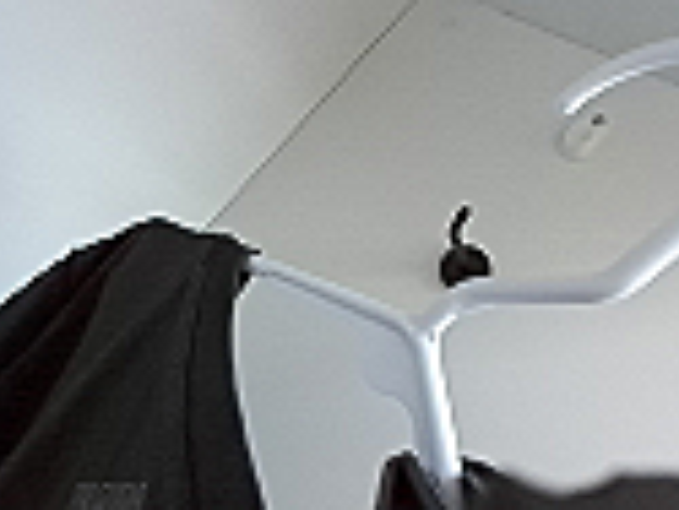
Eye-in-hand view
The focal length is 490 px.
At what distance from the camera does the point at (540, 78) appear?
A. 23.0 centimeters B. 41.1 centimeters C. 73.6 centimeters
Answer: B. 41.1 centimeters
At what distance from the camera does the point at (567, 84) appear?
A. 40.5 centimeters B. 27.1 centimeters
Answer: A. 40.5 centimeters
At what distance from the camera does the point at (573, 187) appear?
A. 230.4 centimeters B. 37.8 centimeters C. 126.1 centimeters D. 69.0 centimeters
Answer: B. 37.8 centimeters
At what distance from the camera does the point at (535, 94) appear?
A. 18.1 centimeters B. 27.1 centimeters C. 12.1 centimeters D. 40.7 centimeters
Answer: D. 40.7 centimeters
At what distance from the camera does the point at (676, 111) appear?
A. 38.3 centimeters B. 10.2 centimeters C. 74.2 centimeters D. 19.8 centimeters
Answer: A. 38.3 centimeters
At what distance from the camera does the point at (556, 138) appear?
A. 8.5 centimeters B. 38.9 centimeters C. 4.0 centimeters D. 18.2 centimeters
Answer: B. 38.9 centimeters
